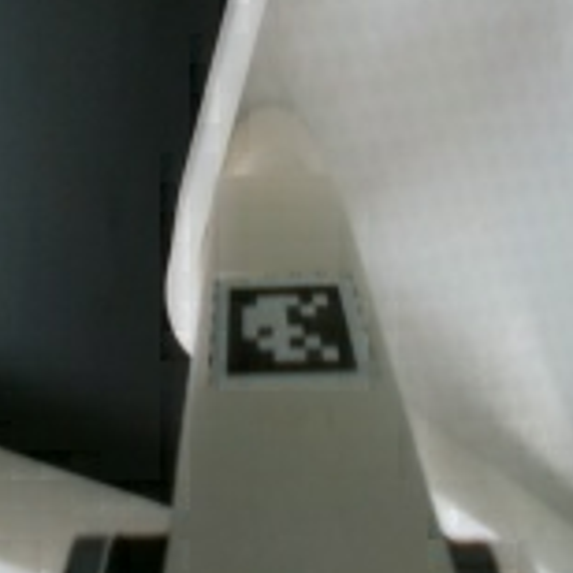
Operator: I need to know: is point 150,303 over 37 cm from the camera?
Robot: No
Operator: need distance point 24,262 to point 39,173
Robot: 1.9 cm
Operator: what is distance of point 24,262 to the camera
Robot: 18.7 cm
Operator: I'd like the distance from the camera to point 470,109.
Robot: 18.0 cm
Operator: depth of point 5,273
Robot: 18.7 cm
